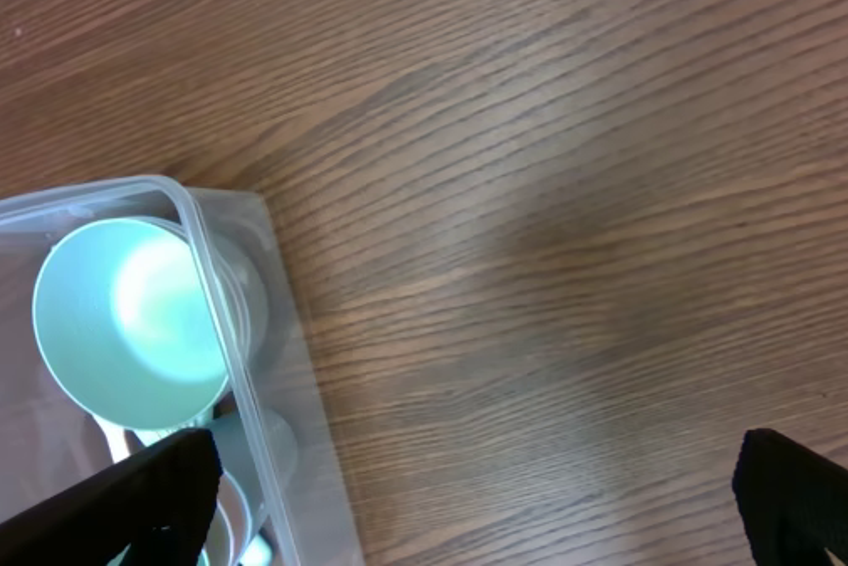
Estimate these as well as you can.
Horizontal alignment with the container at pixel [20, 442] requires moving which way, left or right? left
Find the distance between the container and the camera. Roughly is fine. 34 centimetres
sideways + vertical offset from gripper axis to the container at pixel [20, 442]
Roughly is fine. 28 centimetres left, 17 centimetres down
